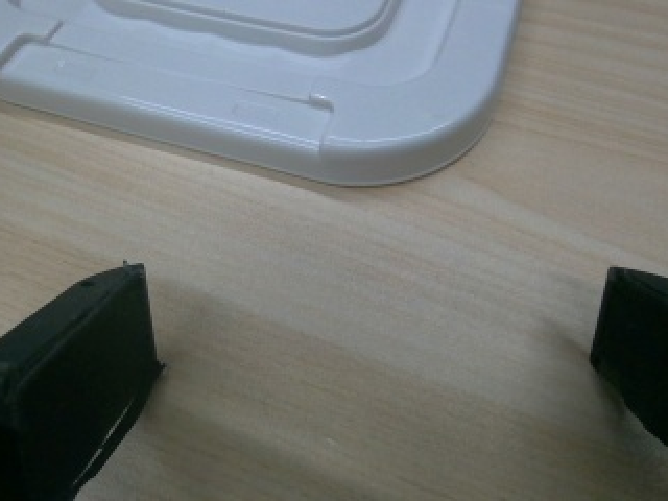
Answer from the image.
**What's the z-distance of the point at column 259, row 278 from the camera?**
Approx. 10.6 centimetres

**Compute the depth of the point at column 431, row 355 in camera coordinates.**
Approx. 9.8 centimetres

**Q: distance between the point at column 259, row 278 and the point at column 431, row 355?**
Approx. 4.2 centimetres

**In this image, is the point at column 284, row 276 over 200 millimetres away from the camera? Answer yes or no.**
No

